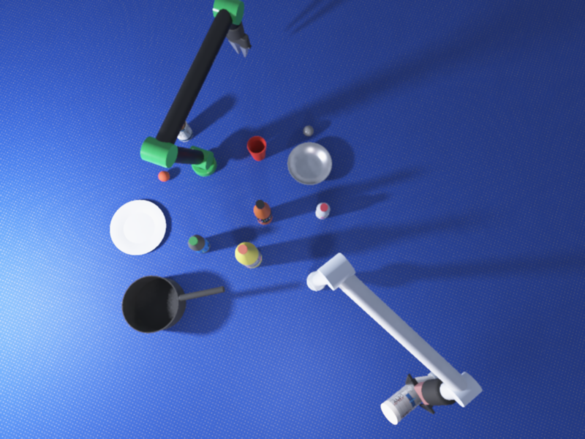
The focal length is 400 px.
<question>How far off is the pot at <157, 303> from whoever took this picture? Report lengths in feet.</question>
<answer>5.0 feet.</answer>
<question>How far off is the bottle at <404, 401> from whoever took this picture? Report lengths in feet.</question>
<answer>3.7 feet.</answer>
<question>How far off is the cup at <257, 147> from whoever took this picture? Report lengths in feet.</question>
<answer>5.3 feet.</answer>
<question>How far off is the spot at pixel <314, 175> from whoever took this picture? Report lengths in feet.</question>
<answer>5.3 feet.</answer>
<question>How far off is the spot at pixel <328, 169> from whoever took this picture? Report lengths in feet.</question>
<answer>5.2 feet.</answer>
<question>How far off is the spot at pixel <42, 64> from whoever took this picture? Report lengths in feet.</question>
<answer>5.6 feet.</answer>
